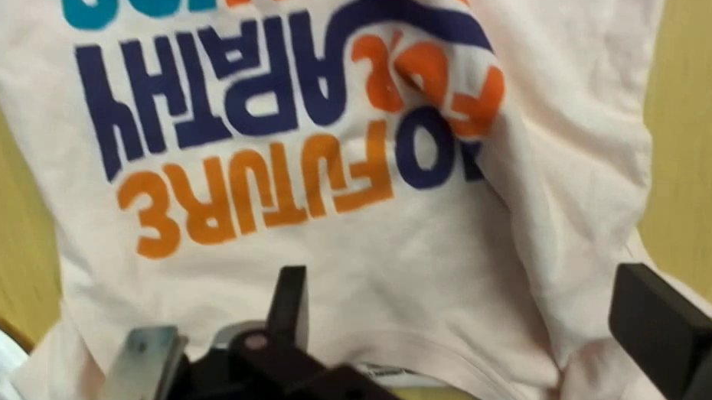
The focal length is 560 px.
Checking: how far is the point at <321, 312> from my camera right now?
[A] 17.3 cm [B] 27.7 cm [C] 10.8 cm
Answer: B
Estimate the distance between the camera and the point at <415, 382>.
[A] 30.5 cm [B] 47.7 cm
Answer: A
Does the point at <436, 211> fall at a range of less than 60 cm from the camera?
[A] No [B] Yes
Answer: B
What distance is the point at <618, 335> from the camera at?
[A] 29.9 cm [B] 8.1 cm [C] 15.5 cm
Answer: C
